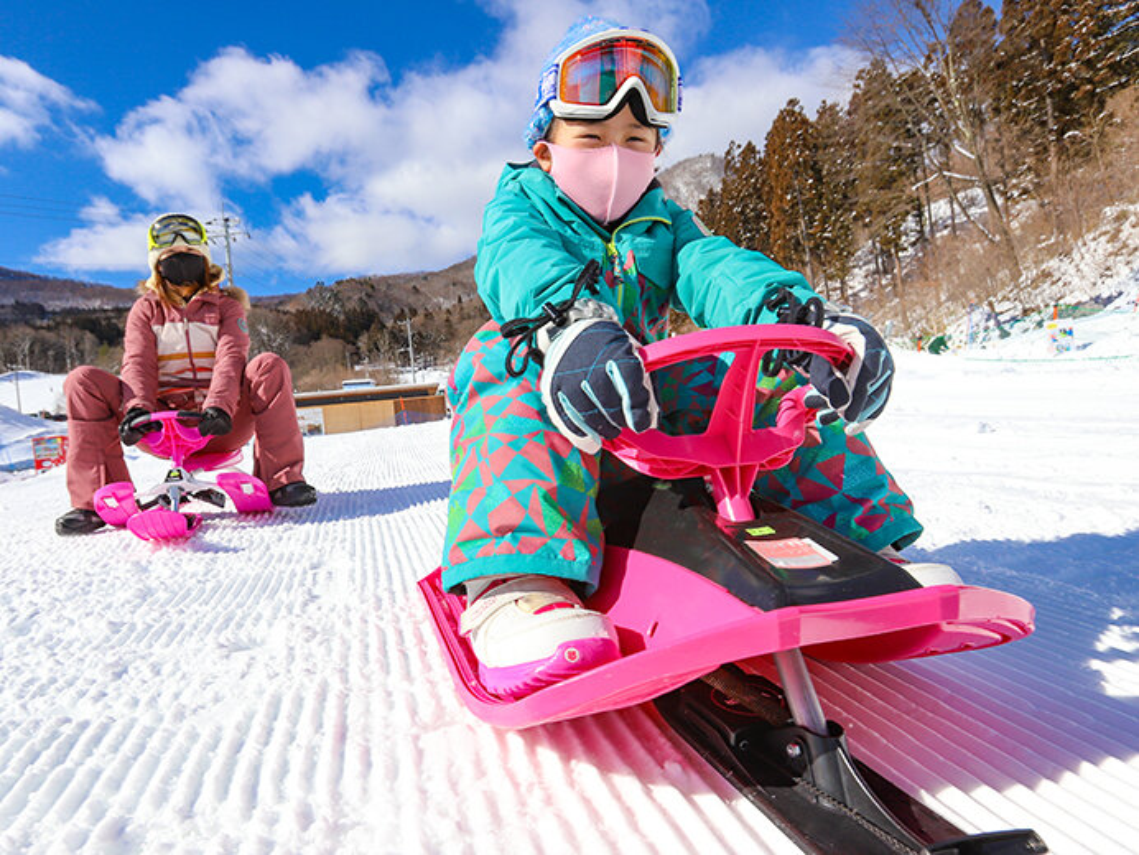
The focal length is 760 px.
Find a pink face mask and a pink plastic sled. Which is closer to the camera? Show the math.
Pink face mask: at (603, 178), depth ≈ 97.3 cm
Pink plastic sled: at (706, 612), depth ≈ 60.9 cm
Compare the depths: 60.9 < 97.3
Closer to the camera: pink plastic sled
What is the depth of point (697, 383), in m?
0.940
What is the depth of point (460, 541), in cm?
77.2
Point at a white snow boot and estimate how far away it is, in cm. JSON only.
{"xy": [532, 633], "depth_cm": 63.3}
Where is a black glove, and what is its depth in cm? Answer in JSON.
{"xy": [596, 379], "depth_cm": 62.8}
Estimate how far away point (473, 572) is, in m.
0.738
